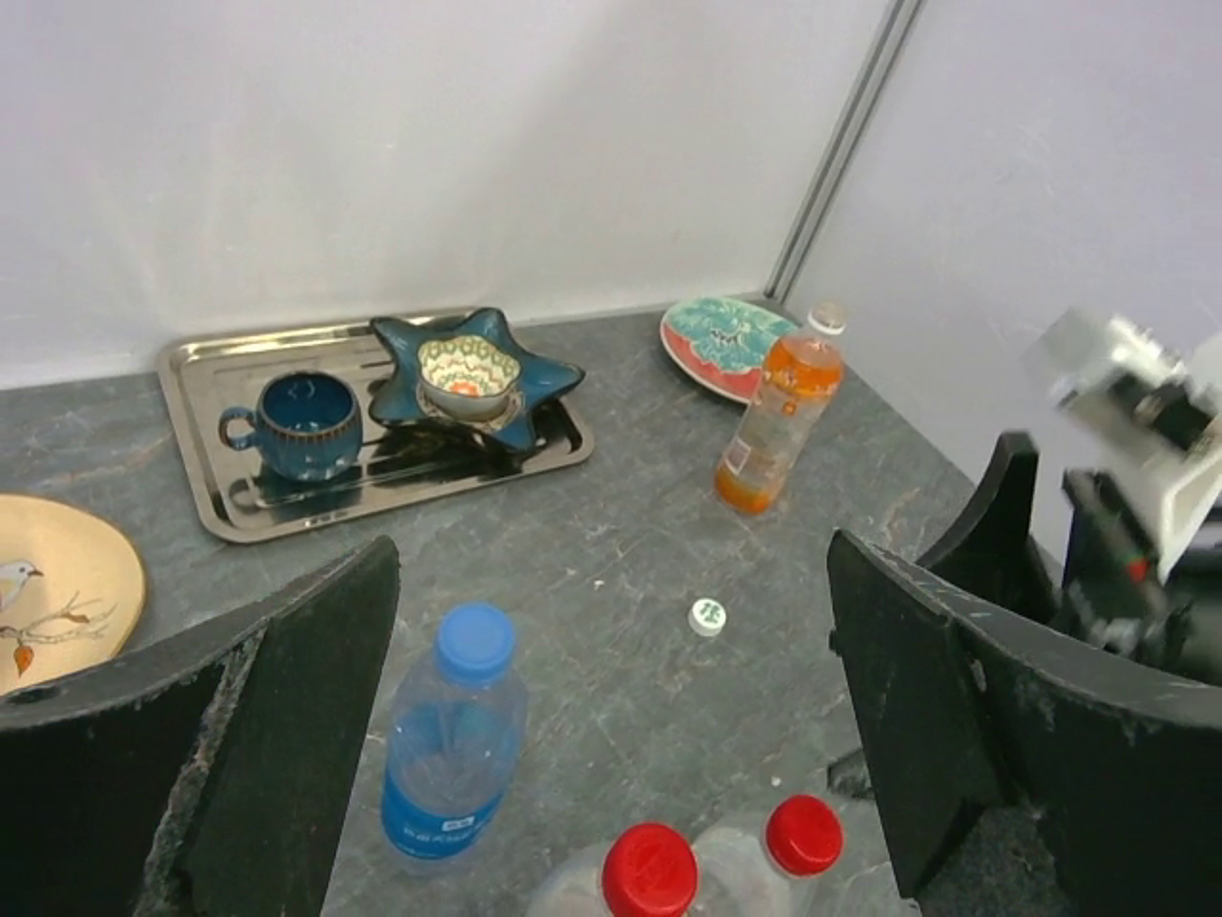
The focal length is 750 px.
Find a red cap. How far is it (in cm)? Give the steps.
Pixel: (652, 860)
Endpoints: (604, 870), (695, 870)
Apparent size = 695 − 604 = 91 px
Actual size ≈ 3.2 cm
Distance from the camera = focal length × actual size ÷ apparent size = 750 × 3.2 ÷ 91 = 26.4 cm
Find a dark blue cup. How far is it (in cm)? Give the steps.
Pixel: (302, 421)
Endpoints: (218, 426), (361, 426)
Apparent size = 361 − 218 = 143 px
Actual size ≈ 10.8 cm
Distance from the camera = focal length × actual size ÷ apparent size = 750 × 10.8 ÷ 143 = 56.6 cm
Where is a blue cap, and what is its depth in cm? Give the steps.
Pixel: (478, 639)
Endpoints: (475, 602), (475, 684)
Apparent size = 684 − 602 = 82 px
Actual size ≈ 3.4 cm
Distance from the camera = focal length × actual size ÷ apparent size = 750 × 3.4 ÷ 82 = 31.1 cm
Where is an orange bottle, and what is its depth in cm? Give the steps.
Pixel: (804, 367)
Endpoints: (756, 391), (816, 421)
Apparent size = √((816 − 756)² + (421 − 391)²) = 67 px
Actual size ≈ 5.8 cm
Distance from the camera = focal length × actual size ÷ apparent size = 750 × 5.8 ÷ 67 = 64.9 cm
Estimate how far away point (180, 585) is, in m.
0.527
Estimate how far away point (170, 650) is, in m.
0.090
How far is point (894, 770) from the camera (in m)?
0.116
